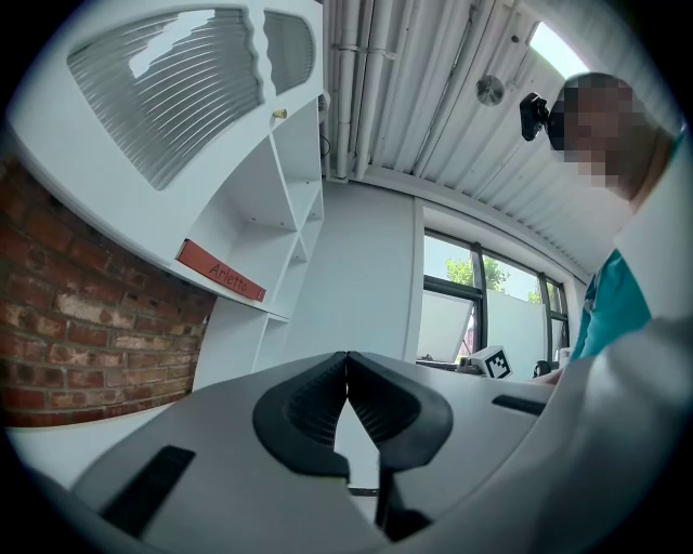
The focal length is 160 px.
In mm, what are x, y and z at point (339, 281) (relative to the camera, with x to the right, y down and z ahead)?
(-39, 50, 1199)

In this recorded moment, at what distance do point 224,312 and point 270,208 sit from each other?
0.403 meters

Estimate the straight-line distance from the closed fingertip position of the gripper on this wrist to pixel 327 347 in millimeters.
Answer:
1029

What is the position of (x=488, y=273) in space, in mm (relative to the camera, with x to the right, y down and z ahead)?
(1903, -24, 1747)

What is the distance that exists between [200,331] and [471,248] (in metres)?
2.660

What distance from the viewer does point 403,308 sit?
117.0 cm

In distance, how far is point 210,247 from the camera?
0.460m

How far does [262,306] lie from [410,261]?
3.884 ft

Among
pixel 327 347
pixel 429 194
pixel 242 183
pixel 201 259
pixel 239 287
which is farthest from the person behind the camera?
pixel 429 194

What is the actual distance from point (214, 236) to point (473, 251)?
249.3 centimetres

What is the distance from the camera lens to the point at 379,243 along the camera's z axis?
1.342 metres

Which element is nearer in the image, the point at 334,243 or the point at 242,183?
the point at 242,183

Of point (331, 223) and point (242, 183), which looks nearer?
point (242, 183)

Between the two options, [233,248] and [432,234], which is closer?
[233,248]

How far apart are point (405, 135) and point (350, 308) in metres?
1.593

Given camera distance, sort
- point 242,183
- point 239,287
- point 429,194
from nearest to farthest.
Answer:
point 239,287 → point 242,183 → point 429,194

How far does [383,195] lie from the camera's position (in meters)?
1.554

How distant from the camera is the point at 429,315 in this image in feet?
5.094

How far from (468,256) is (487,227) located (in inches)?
17.14

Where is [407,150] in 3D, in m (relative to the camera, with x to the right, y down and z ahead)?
(0.617, -1.220, 1.316)

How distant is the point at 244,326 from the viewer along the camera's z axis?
493 mm

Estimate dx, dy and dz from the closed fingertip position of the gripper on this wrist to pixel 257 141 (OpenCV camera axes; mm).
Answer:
(-164, -293, 112)

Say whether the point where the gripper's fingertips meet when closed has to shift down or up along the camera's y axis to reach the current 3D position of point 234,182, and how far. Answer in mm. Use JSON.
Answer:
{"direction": "up", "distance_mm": 338}

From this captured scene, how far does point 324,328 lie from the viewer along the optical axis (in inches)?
42.37

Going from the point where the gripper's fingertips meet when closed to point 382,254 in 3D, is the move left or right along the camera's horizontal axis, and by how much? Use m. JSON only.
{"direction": "right", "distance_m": 0.303}

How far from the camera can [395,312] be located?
1.158m

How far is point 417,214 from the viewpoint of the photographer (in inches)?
58.94
